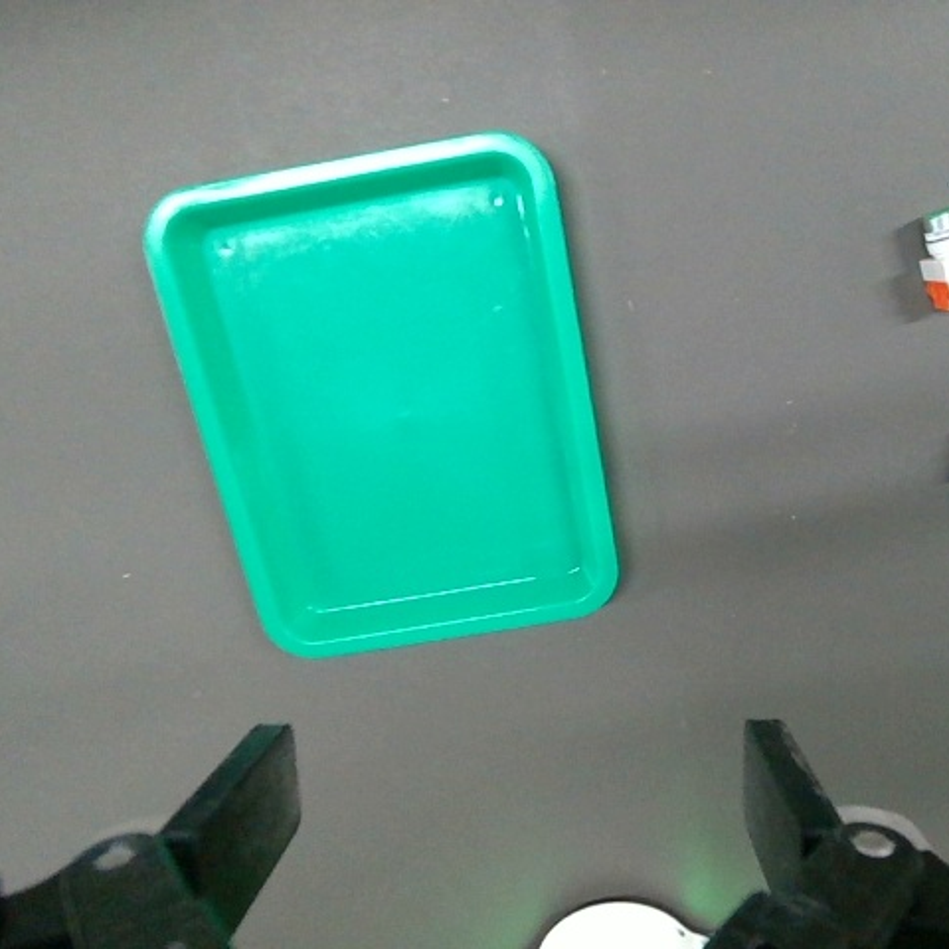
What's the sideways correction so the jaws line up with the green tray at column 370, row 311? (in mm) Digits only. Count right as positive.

-127

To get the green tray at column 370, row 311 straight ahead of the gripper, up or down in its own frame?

up

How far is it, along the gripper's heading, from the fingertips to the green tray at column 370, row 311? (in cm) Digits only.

37

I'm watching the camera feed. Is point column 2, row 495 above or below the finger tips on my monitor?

above

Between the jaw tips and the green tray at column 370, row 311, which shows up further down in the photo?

the jaw tips

